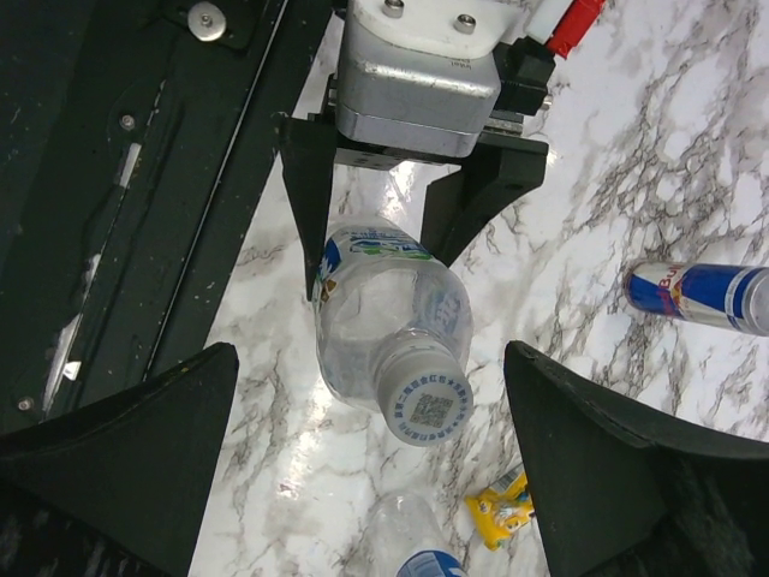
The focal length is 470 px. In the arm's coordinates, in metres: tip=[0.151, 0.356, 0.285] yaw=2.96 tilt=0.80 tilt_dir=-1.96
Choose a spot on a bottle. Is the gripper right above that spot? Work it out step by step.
Bottle: at (393, 317)
Where the gripper would land: (353, 334)
Gap right in the image ≈ 0.015 m
Gap up in the image ≈ 0.006 m
Image right, in the arm's axes = (cos(yaw), sin(yaw)) = (cos(2.96), sin(2.96)) = (-0.984, 0.181)
Image up, in the arm's axes = (-sin(yaw), cos(yaw)) = (-0.181, -0.984)
Move = gap right * image right + gap up * image up = 0.015 * (-0.984, 0.181) + 0.006 * (-0.181, -0.984) = (-0.016, -0.003) m
Goal = tip + move = (0.151, 0.356) + (-0.016, -0.003) = (0.135, 0.353) m
Distance to move = sqrt((-0.016)^2 + (-0.003)^2) = 0.016 m
Lined up (within 0.02 m)? 0.016 < 0.02, so yes
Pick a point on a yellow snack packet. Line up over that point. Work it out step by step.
Yellow snack packet: at (502, 507)
Where the gripper would land: (353, 334)
Gap right in the image ≈ 0.163 m
Gap up in the image ≈ -0.207 m
Image right, in the arm's axes = (cos(yaw), sin(yaw)) = (cos(2.96), sin(2.96)) = (-0.984, 0.181)
Image up, in the arm's axes = (-sin(yaw), cos(yaw)) = (-0.181, -0.984)
Move = gap right * image right + gap up * image up = 0.163 * (-0.984, 0.181) + (-0.207) * (-0.181, -0.984) = (-0.123, 0.233) m
Goal = tip + move = (0.151, 0.356) + (-0.123, 0.233) = (0.028, 0.589) m
Distance to move = sqrt((-0.123)^2 + 0.233^2) = 0.263 m
Lined up to begin with (within 0.02 m)? 0.263 >= 0.02, so no
